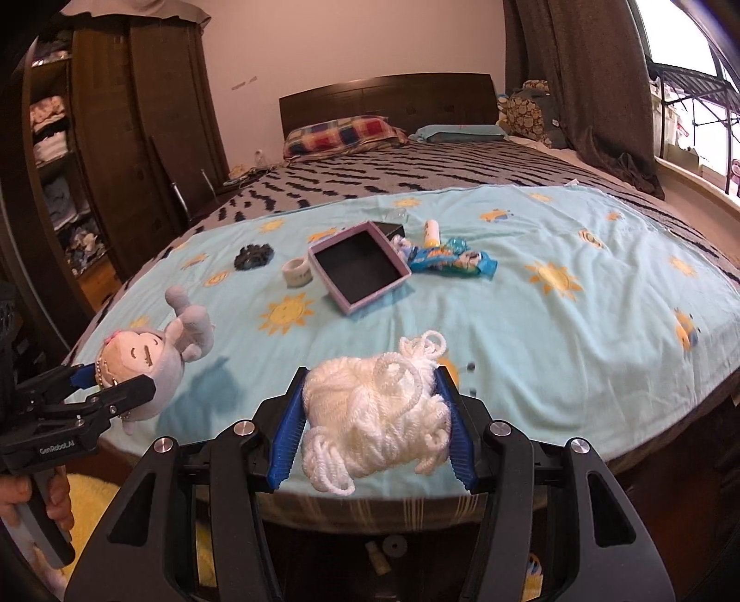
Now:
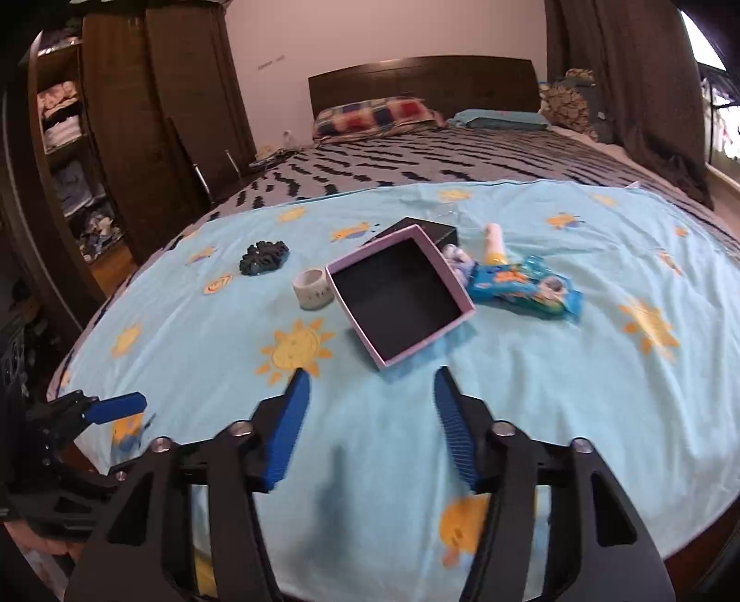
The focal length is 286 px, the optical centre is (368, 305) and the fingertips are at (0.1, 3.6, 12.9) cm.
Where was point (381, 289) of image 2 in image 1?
[347, 264]
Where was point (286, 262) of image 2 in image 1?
[272, 260]
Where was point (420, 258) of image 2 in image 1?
[372, 243]
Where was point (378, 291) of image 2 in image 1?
[344, 265]
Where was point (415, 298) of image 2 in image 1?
[370, 269]
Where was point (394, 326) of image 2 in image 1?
[356, 286]
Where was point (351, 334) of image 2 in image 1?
[326, 298]
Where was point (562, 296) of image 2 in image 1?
[476, 261]
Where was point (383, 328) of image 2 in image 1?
[348, 287]
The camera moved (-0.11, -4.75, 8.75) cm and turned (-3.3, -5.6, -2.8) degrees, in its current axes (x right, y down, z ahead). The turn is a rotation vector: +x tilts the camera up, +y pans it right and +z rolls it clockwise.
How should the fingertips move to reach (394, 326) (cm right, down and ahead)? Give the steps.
Match in image 1: (356, 286)
Lens distortion: small
Corrected for the turn = (356, 286) rotated by (3.3, 5.6, 2.8) degrees = (385, 269)
Disparity in y = 269 − 326 = -57 px
Pixels from centre = 269 − 305 = -36 px
Depth = (focal length × move down − pixels from centre × move ahead) / disparity = (286 × (-4.75) − (-36) × 8.75) / (-57) = (-1358.5 − (-315)) / (-57) = -1043.5 / (-57) = 18.3 cm
Right of the camera = (x − centre x) × depth / focal length = (394 − 368) × 18.3 / 286 = 1.7 cm
Down from the camera = (y − centre y) × depth / focal length = (326 − 305) × 18.3 / 286 = 1.3 cm
Offset = (right, down, depth) − fingertips = (1.7, 1.3, 18.3) − (0.1, 3.6, 12.9) = (1.6, -2.3, 5.4) cm
Between the fingers? no
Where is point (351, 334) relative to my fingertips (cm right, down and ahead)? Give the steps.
Match in image 1: (326, 298)
Lens distortion: small
Corrected for the turn = (326, 298) rotated by (3.3, 5.6, 2.8) degrees = (355, 280)
Disparity in y = 280 − 334 = -54 px
Pixels from centre = 280 − 305 = -25 px
Depth = (focal length × move down − pixels from centre × move ahead) / disparity = (286 × (-4.75) − (-25) × 8.75) / (-54) = (-1358.5 − (-218.75)) / (-54) = -1139.75 / (-54) = 21.1 cm
Right of the camera = (x − centre x) × depth / focal length = (351 − 368) × 21.1 / 286 = -1.3 cm
Down from the camera = (y − centre y) × depth / focal length = (334 − 305) × 21.1 / 286 = 2.1 cm
Offset = (right, down, depth) − fingertips = (-1.3, 2.1, 21.1) − (0.1, 3.6, 12.9) = (-1.4, -1.5, 8.2) cm
Between the fingers? no
